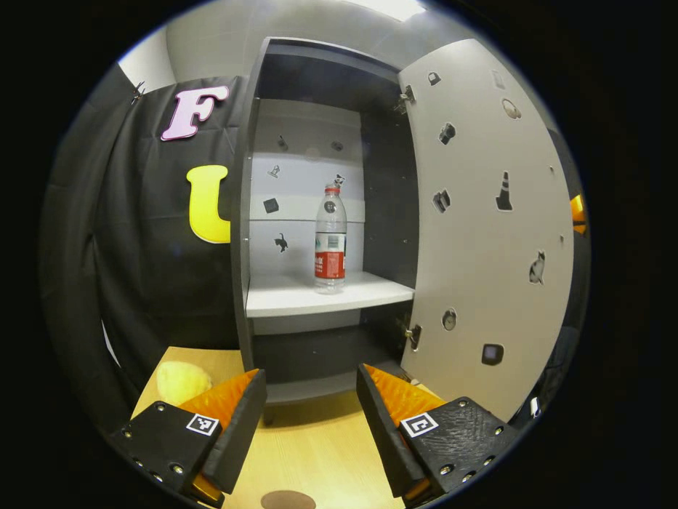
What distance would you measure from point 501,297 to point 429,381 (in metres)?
0.25

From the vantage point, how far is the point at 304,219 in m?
0.65

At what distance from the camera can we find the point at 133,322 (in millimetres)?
607

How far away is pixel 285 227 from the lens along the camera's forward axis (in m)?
0.63

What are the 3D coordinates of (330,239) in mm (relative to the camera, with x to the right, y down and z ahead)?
(-15, -31, 418)

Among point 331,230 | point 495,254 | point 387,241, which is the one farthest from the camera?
point 387,241

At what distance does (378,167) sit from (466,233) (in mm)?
372

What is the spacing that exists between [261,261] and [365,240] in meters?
0.32

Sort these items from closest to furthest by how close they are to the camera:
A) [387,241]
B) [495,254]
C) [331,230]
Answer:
[495,254], [331,230], [387,241]

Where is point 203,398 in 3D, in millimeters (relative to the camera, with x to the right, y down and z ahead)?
(-70, 90, 86)

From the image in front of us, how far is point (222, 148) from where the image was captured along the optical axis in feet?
2.29

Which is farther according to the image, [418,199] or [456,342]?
[418,199]

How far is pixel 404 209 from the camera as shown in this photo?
521 millimetres

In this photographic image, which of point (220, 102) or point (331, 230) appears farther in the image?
point (220, 102)

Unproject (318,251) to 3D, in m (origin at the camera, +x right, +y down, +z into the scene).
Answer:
(-0.038, -0.005, 0.432)

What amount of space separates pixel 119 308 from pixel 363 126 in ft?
3.97

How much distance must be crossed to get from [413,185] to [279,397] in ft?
1.87

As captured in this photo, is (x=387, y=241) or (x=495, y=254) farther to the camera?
(x=387, y=241)

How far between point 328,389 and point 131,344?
2.899ft

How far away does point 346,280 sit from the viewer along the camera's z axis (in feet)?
1.89

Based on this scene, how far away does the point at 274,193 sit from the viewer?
0.61 m

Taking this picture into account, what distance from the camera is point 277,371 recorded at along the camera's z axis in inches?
17.36

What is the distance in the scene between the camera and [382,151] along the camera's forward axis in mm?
585
